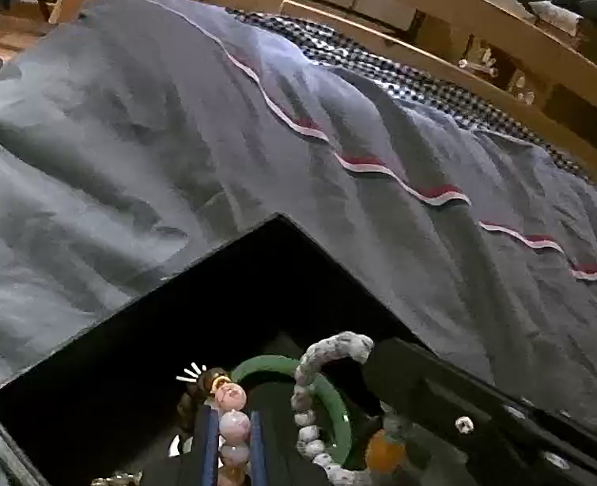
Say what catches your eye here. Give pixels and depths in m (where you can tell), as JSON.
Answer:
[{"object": "black box", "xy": [162, 337], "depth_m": 0.206}, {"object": "gray bead bracelet", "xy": [316, 408]}, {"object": "blanket", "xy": [4, 195], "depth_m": 0.207}, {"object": "pink bead bracelet", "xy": [233, 428]}]

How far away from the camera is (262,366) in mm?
252

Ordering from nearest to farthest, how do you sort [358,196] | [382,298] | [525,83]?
1. [382,298]
2. [358,196]
3. [525,83]

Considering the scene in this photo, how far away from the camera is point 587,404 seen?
31.3cm

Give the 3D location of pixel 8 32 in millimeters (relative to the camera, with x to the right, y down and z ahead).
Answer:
(-1281, -1031, 1820)

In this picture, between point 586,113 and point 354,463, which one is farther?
point 586,113

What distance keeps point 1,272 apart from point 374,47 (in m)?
0.78

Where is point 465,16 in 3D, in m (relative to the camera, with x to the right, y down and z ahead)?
(0.298, -0.401, 0.758)

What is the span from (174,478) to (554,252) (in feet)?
1.47

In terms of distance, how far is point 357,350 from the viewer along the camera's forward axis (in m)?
0.16

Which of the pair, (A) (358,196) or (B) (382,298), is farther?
(A) (358,196)

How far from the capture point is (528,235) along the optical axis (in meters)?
0.45

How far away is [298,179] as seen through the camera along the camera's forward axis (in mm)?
369

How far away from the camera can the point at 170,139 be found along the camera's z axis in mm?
283

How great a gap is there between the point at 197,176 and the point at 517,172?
16.78 inches

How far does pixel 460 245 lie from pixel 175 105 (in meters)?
0.24

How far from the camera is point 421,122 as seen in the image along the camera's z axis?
563 mm

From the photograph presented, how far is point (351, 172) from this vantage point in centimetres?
41.5
